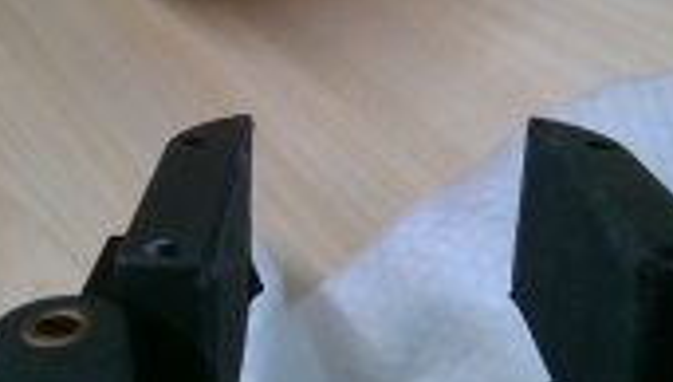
depth of pixel (316,230): 190 mm
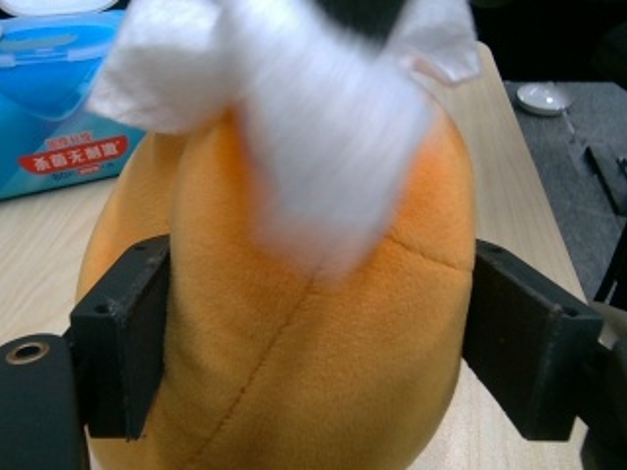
depth of pixel (63,322): 187 mm
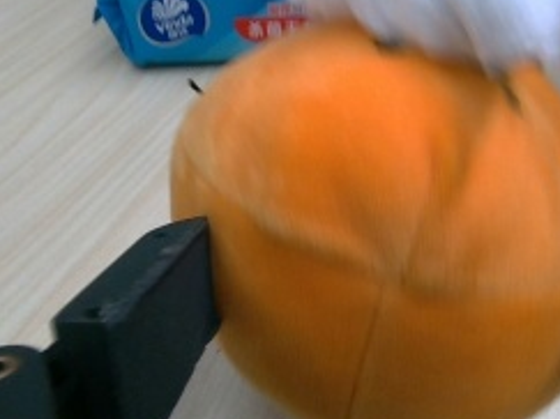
depth of pixel (439,401): 80 mm
